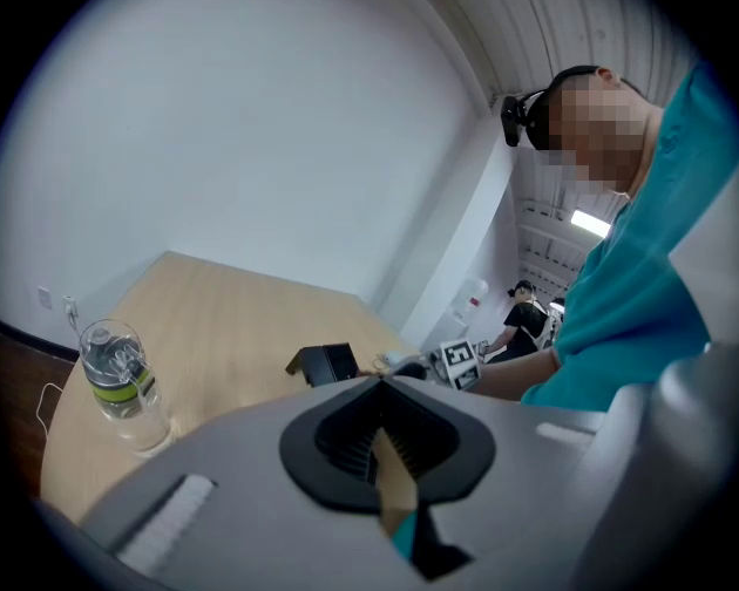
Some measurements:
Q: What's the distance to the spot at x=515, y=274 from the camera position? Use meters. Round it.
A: 3.81
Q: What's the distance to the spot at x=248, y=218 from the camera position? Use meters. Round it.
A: 0.60
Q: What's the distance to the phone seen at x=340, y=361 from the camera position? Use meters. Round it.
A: 0.34
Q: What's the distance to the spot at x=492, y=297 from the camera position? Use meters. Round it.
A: 3.27
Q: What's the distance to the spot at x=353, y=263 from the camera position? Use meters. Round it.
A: 1.02
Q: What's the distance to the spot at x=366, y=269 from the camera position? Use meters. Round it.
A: 1.09
